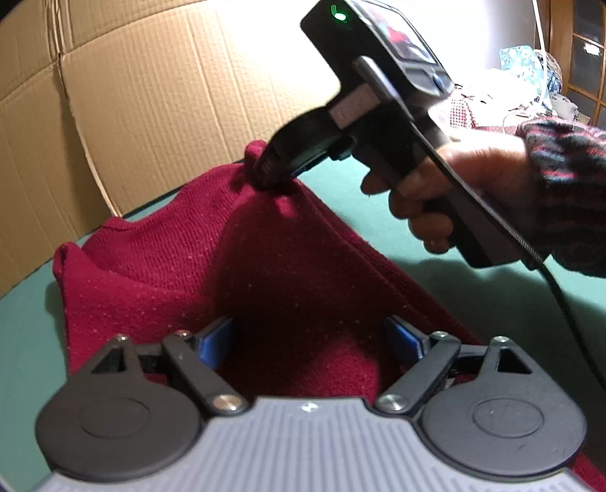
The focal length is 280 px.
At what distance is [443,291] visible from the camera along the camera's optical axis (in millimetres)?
180

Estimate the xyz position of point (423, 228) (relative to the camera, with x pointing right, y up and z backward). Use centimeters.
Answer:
(6.5, 1.2, -15.1)

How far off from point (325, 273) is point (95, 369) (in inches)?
4.92

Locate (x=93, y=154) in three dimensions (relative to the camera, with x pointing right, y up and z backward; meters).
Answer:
(-0.258, 0.114, -0.254)

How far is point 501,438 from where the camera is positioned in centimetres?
4.0

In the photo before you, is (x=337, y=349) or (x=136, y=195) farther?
(x=136, y=195)

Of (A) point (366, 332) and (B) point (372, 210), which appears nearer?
(A) point (366, 332)

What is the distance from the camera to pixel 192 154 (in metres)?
0.317

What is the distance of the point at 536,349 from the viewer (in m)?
0.134

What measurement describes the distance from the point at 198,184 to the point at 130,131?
0.117 meters

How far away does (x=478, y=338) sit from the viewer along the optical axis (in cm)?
14.9

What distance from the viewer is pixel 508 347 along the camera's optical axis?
76mm

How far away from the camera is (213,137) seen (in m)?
0.320

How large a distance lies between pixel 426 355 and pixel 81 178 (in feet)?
1.259

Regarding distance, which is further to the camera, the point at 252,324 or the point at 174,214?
the point at 174,214

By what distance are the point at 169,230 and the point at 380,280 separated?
202 millimetres

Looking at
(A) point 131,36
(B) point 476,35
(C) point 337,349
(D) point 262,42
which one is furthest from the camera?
(B) point 476,35

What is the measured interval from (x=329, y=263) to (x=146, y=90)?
0.299 meters

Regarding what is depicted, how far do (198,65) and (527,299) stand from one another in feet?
1.350

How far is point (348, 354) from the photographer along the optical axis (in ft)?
0.449

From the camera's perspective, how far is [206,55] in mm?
273

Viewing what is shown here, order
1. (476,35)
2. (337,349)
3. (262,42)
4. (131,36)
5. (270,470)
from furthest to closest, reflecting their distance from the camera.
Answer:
(476,35), (262,42), (131,36), (337,349), (270,470)

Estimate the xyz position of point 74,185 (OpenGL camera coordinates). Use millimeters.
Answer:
(-292, 80, -256)
